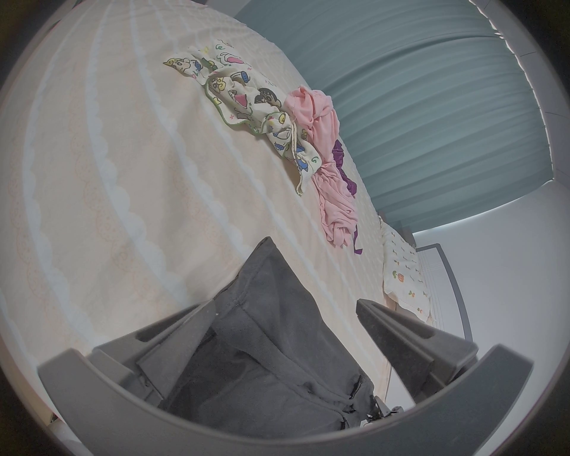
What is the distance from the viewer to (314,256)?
0.882 ft

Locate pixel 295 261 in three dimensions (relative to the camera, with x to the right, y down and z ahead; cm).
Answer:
(1.6, 4.9, 22.6)

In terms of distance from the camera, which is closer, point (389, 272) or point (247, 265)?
point (247, 265)

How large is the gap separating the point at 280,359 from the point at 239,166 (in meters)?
0.24

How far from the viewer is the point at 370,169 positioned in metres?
1.26

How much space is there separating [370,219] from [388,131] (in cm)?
89.8

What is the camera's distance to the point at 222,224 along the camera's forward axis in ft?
0.51

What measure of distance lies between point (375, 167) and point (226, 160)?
1.47m

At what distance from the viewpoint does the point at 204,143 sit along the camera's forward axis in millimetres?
161

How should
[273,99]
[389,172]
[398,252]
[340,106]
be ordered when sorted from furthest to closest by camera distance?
[389,172] → [340,106] → [398,252] → [273,99]

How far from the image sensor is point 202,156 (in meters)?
0.15

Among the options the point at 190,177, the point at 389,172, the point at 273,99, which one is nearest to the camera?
the point at 190,177

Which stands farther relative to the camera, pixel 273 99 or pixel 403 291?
pixel 403 291

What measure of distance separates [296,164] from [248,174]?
0.09 m

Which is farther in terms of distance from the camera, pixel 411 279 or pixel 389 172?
pixel 389 172

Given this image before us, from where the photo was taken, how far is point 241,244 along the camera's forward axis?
16.8 centimetres

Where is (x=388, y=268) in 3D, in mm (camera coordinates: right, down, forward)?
(541, 209, 701)

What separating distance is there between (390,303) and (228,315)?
0.95 metres

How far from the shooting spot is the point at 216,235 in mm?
148

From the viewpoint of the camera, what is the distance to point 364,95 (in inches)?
37.46

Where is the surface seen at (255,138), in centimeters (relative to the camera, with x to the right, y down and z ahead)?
(-5.0, -15.2, 23.7)

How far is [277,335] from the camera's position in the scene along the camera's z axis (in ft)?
0.49

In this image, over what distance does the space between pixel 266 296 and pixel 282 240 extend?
0.09 meters
